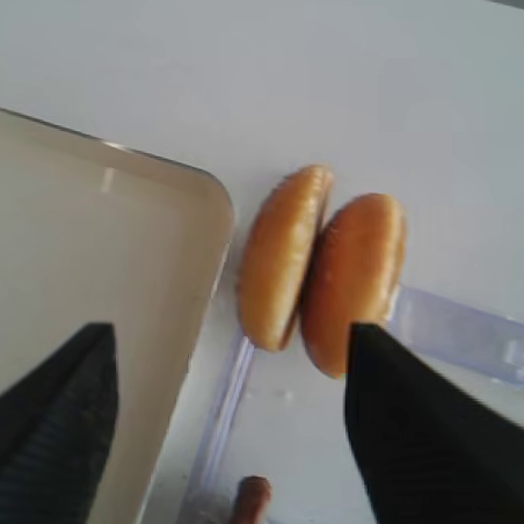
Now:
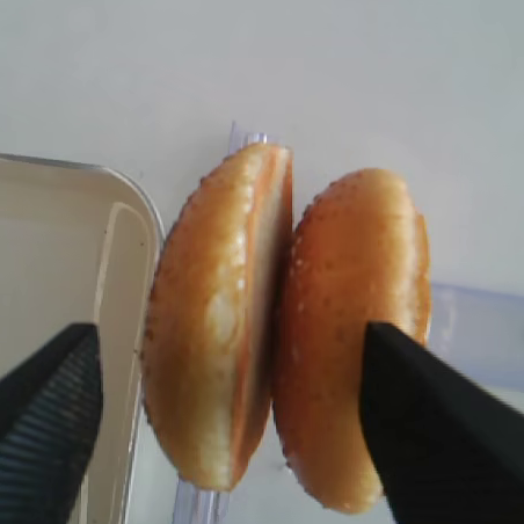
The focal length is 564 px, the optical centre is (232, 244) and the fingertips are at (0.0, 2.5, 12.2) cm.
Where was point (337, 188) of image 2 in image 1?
[355, 203]
